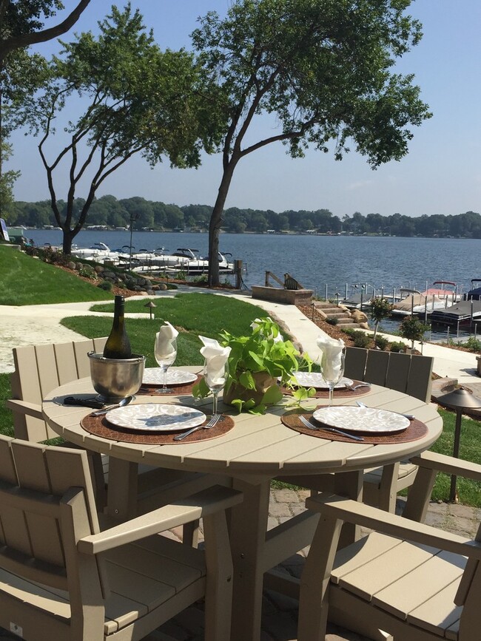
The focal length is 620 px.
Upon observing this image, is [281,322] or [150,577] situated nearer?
[150,577]

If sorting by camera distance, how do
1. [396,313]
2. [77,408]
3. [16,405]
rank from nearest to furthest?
[77,408]
[16,405]
[396,313]

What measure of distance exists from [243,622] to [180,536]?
1.07 metres

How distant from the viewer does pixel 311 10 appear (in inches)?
718

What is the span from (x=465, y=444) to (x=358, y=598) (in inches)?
164

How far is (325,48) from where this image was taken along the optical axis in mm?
18922

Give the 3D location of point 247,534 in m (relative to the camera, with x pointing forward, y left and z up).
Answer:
(2.42, -0.03, -0.84)

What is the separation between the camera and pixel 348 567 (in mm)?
2238

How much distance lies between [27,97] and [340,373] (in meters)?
24.4

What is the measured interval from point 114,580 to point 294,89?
20032mm

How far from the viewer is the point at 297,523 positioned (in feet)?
8.78

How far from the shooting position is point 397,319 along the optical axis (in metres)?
28.1

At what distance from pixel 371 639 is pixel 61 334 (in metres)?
7.17

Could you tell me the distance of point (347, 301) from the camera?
29797mm

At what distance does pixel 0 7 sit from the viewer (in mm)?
12438

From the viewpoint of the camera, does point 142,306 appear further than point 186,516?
Yes

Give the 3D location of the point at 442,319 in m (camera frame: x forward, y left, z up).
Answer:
(26.67, -8.73, 0.06)

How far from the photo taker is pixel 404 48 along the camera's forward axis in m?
19.4

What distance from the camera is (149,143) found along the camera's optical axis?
22938mm

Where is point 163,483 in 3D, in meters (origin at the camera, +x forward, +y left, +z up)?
(3.03, 0.38, -0.80)

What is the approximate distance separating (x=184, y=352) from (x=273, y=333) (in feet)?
19.6

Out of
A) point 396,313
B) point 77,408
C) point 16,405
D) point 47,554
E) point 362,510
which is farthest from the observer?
point 396,313

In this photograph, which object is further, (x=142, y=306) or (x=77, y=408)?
(x=142, y=306)
